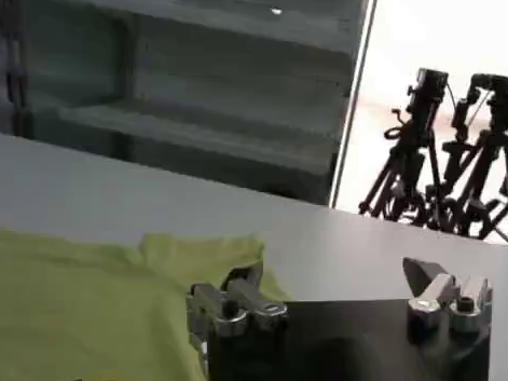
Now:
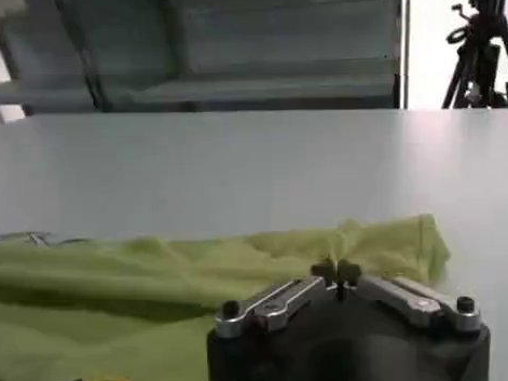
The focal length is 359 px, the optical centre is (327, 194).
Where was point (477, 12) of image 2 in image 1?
[411, 120]
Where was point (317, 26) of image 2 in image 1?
[271, 91]
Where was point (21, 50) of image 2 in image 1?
out of view
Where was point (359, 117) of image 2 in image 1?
[290, 207]
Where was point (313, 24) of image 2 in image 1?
[267, 88]
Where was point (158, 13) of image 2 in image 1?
[112, 35]
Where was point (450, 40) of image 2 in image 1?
[386, 135]
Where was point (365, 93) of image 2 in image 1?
[302, 167]
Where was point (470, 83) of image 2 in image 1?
[398, 177]
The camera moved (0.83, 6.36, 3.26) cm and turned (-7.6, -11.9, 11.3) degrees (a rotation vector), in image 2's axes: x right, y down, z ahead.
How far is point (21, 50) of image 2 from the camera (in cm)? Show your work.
In image 1: out of view, so can't triangulate
Estimated depth ≈ 164.8 cm
